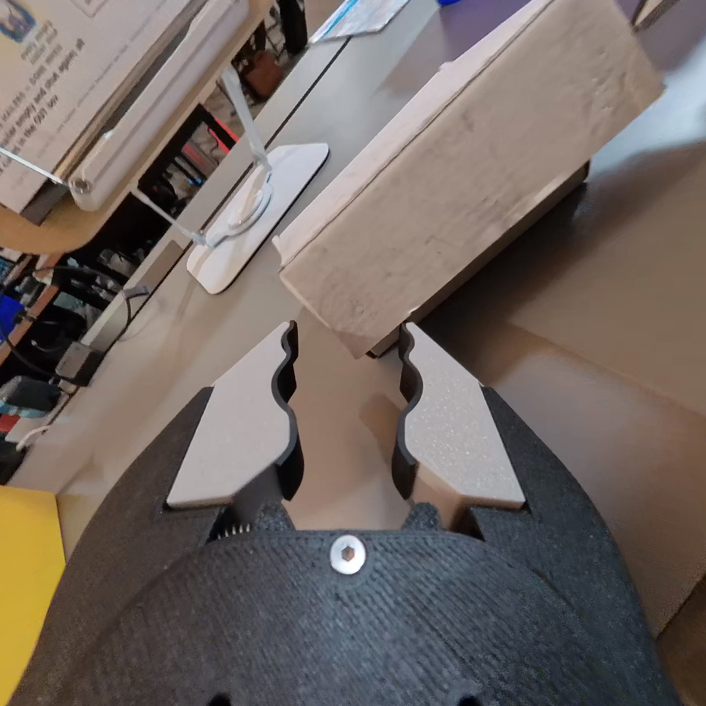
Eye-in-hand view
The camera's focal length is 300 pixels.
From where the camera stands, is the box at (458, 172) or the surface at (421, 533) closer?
The surface at (421, 533).
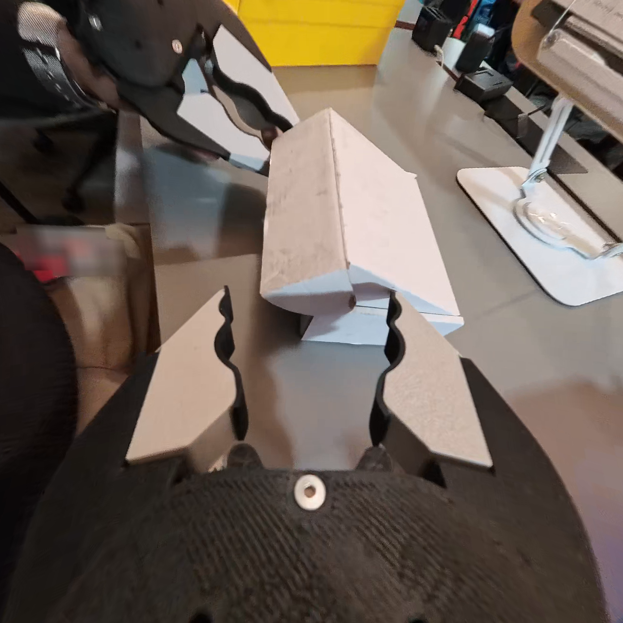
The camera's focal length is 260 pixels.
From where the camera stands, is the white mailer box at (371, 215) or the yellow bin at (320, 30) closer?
The white mailer box.
